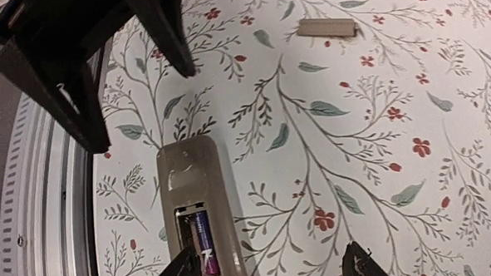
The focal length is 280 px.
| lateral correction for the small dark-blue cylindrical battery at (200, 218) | left |
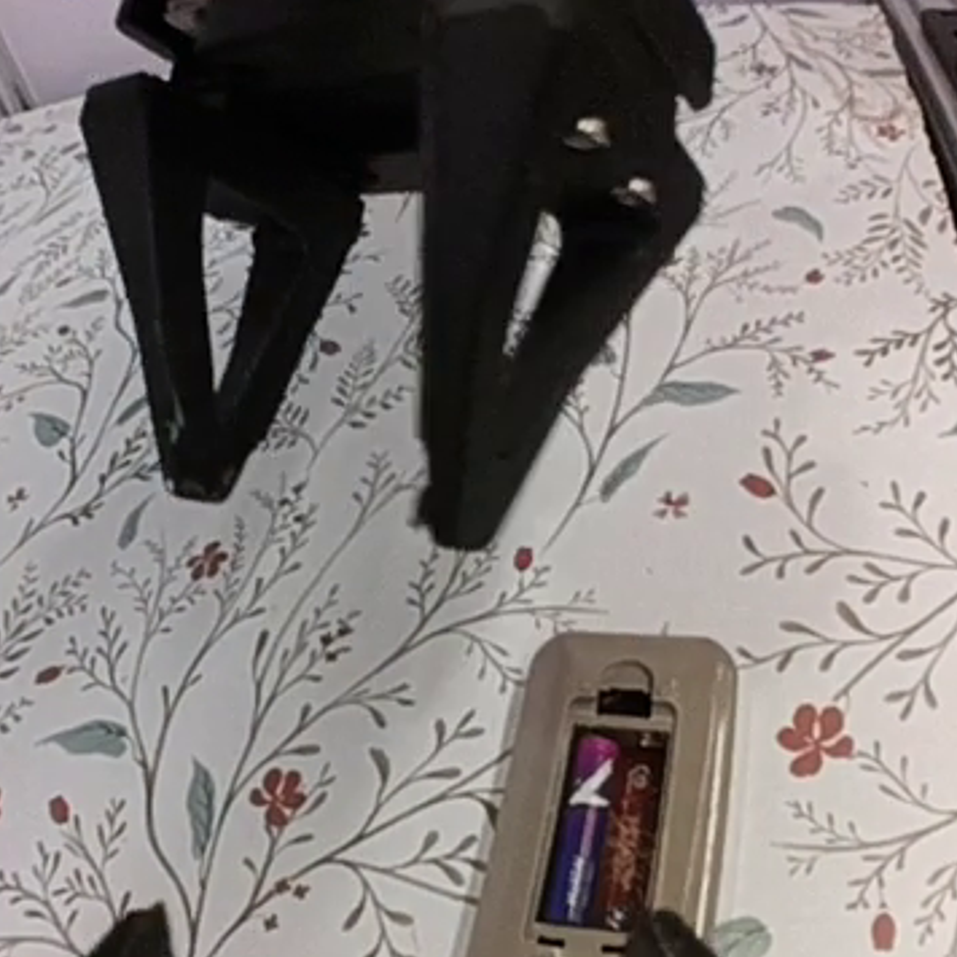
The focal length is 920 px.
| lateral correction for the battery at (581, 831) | right |
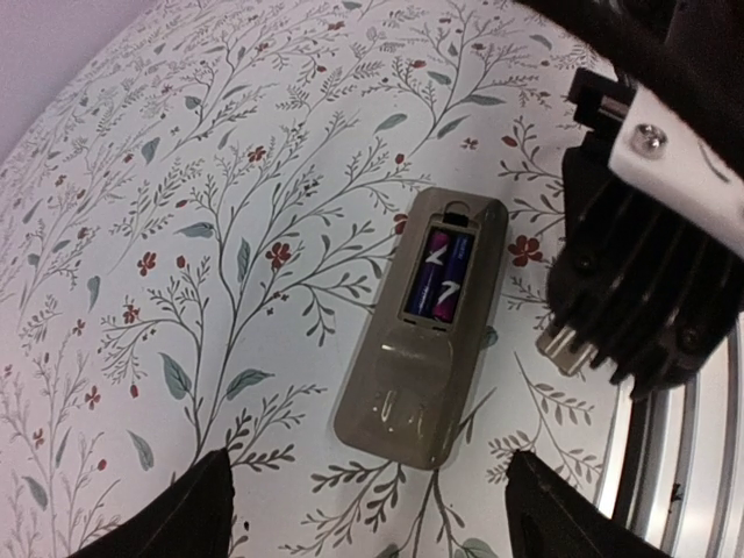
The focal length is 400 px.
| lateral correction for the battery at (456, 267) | right |
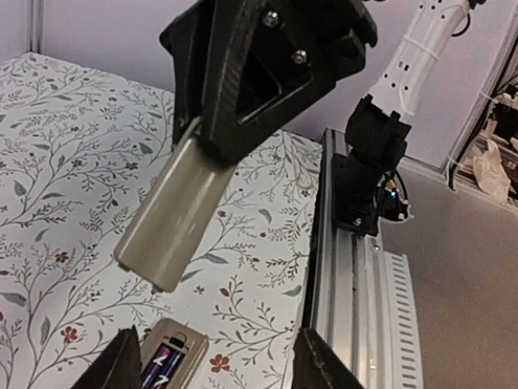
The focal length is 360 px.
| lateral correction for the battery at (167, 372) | left |
